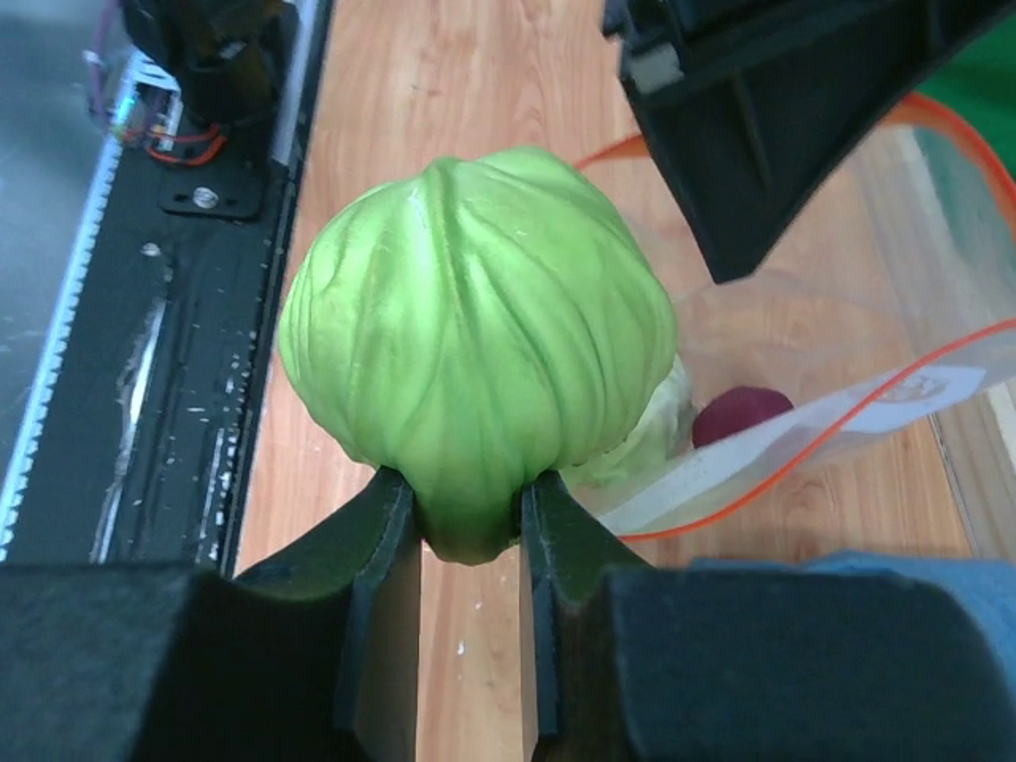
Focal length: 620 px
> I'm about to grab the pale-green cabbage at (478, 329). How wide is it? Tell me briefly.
I'd say 2.9 inches.
